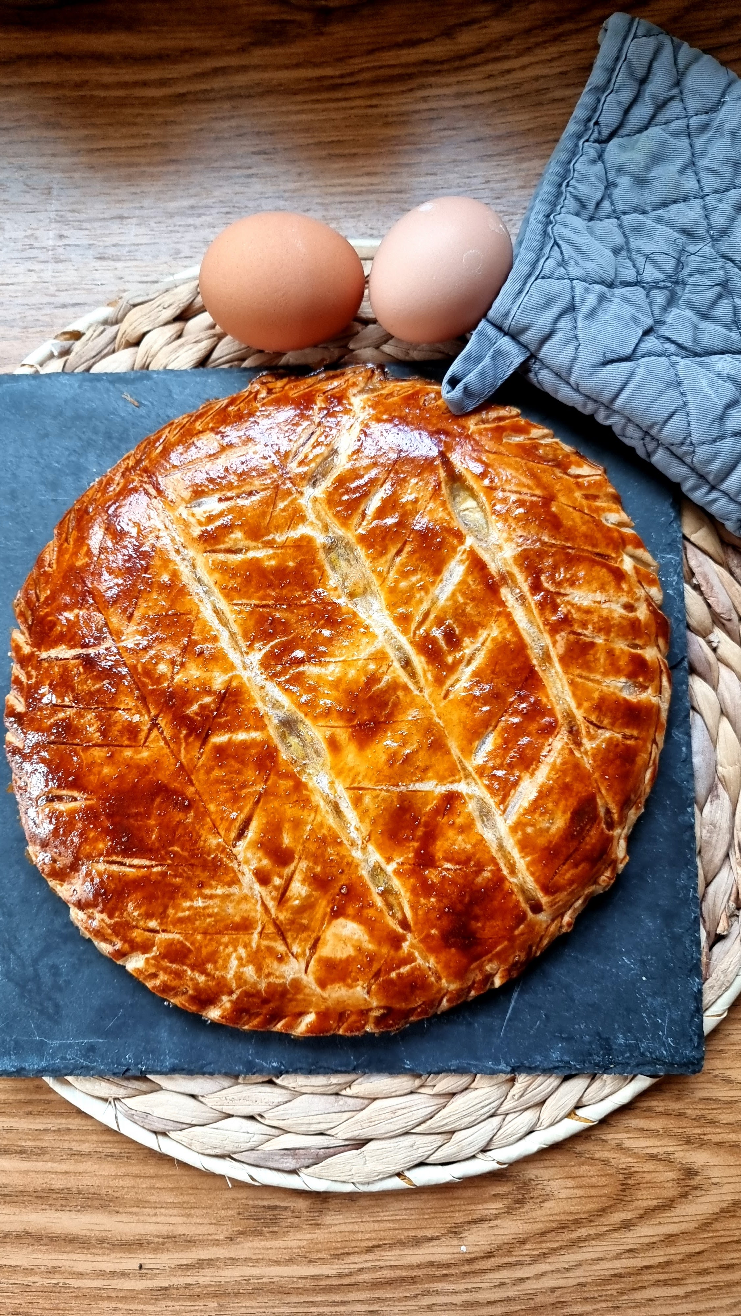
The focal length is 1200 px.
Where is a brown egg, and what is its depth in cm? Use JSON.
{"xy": [281, 281], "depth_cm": 41.3}
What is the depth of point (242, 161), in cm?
47.7
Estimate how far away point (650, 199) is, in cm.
42.9
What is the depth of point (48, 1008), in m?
0.42
